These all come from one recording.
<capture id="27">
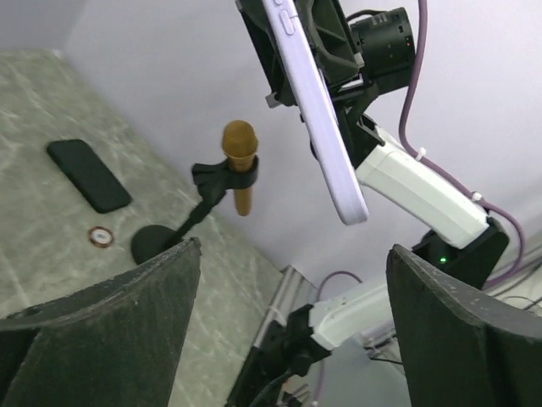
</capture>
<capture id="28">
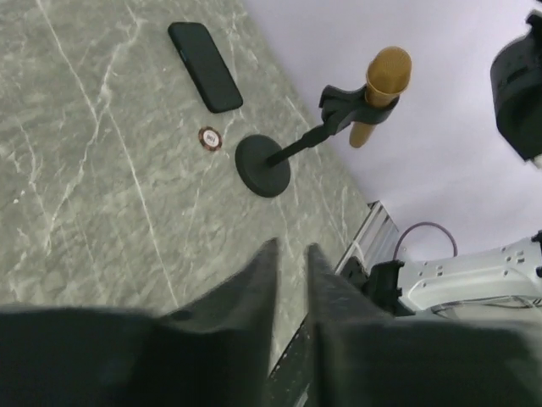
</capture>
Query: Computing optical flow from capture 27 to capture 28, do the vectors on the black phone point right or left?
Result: right
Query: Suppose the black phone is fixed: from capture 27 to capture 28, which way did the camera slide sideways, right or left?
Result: left
